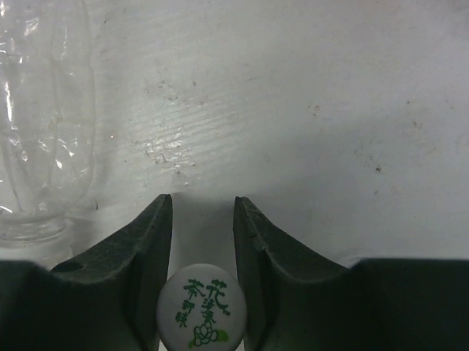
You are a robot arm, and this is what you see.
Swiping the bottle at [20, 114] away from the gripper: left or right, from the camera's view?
left
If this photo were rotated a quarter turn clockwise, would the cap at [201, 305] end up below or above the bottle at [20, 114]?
below
